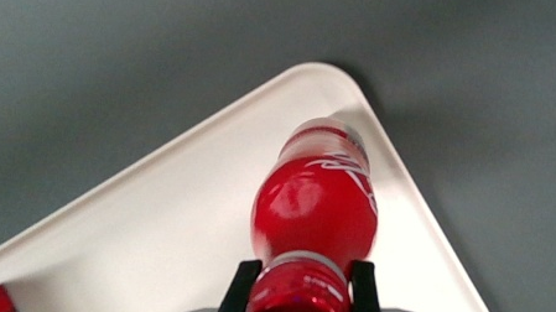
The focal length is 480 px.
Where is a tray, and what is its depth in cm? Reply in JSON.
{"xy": [146, 248], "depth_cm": 31.9}
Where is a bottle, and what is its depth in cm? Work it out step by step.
Pixel: (315, 207)
Opposite edges: (254, 248), (366, 255)
Span in pixels = sqrt((366 - 254)^2 + (255 - 248)^2) = 112 px
True span: about 3.9 cm
Depth = focal length * true span / span in pixels = 480 * 3.9 / 112 = 16.7 cm
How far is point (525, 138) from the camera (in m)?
0.299
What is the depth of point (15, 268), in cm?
32.7
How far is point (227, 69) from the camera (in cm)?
31.0
